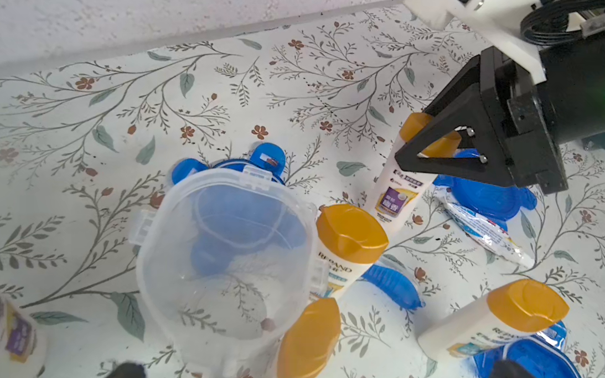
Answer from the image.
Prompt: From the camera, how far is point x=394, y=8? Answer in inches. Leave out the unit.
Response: 20.8

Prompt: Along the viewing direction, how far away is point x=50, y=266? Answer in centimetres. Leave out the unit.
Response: 28.4

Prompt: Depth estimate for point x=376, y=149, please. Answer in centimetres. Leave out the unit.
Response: 39.1

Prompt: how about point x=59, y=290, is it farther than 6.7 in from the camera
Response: yes

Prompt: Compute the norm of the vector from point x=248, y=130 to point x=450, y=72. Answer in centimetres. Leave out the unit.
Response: 28.8

